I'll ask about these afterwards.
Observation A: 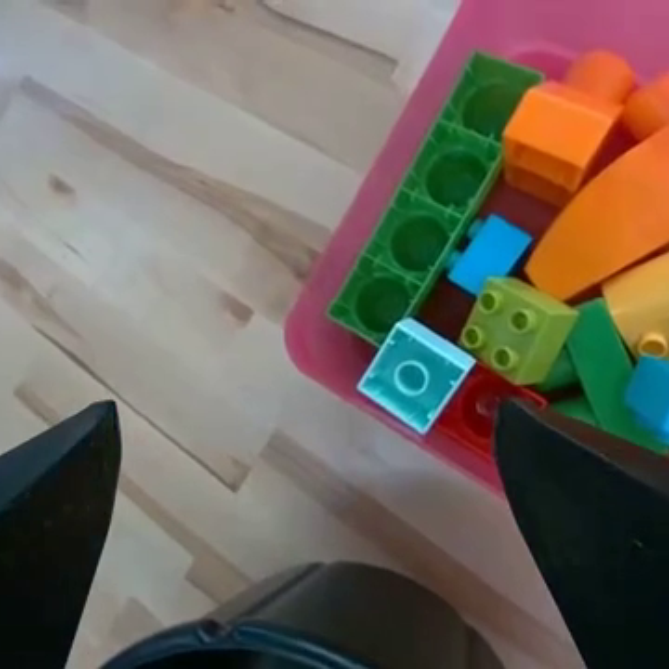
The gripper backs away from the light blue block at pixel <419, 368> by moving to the left.
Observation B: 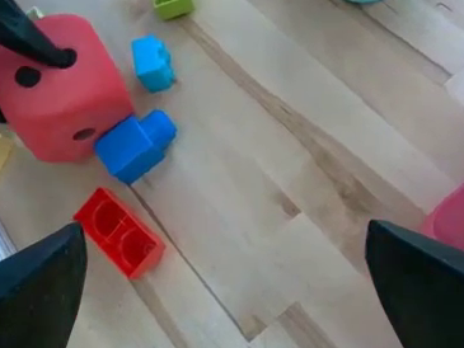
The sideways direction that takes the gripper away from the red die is right.
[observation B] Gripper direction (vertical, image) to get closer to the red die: up.
